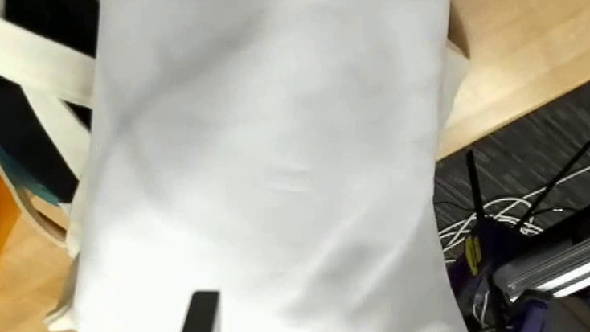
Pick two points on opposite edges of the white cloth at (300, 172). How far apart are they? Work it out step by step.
True size: about 16.9 cm
Endpoints: (86, 172), (432, 172)
Size in pixels = 432 - 86 = 346 px
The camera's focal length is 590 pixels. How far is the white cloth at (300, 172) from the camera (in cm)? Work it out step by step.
Distance from the camera = focal length * true size / size in pixels = 590 * 16.9 / 346 = 28.8 cm
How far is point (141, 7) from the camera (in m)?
0.25
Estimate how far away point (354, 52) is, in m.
0.27
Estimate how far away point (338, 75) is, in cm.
26.9
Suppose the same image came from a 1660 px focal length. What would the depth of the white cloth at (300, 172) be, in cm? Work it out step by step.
Distance from the camera = focal length * true size / size in pixels = 1660 * 16.9 / 346 = 81.1 cm
